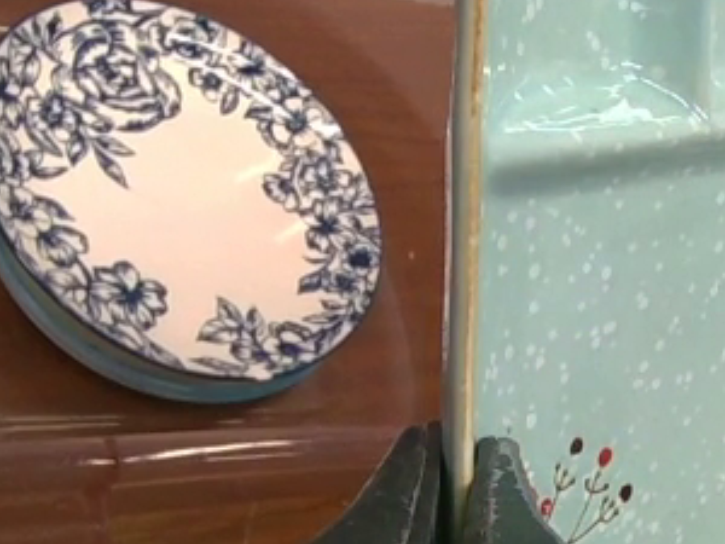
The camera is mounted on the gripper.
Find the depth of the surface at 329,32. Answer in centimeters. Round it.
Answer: The surface at 329,32 lies at roughly 68cm from the camera.
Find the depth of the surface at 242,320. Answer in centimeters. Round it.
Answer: The surface at 242,320 lies at roughly 48cm from the camera.
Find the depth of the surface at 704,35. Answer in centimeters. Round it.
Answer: The surface at 704,35 lies at roughly 17cm from the camera.
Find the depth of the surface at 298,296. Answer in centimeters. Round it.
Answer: The surface at 298,296 lies at roughly 51cm from the camera.
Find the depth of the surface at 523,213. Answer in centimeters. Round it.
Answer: The surface at 523,213 lies at roughly 15cm from the camera.
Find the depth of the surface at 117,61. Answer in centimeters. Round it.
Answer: The surface at 117,61 lies at roughly 51cm from the camera.
